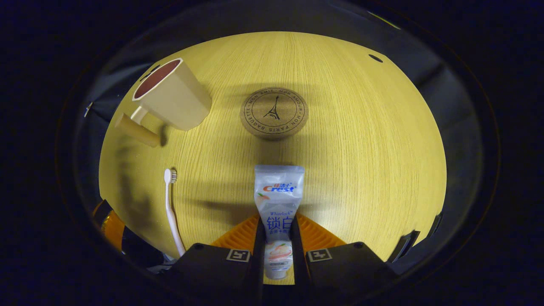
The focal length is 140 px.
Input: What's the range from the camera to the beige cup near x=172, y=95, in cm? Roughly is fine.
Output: The camera is 11 cm from the beige cup near x=172, y=95.
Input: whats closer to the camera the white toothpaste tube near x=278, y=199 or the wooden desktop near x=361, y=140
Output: The white toothpaste tube is the nearer one.
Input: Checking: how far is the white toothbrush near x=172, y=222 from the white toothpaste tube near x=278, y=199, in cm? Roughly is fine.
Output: approx 16 cm
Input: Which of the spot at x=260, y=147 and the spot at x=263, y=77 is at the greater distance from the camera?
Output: It would be the spot at x=263, y=77.
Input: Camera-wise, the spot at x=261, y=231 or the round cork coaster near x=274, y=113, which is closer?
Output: It's the spot at x=261, y=231.
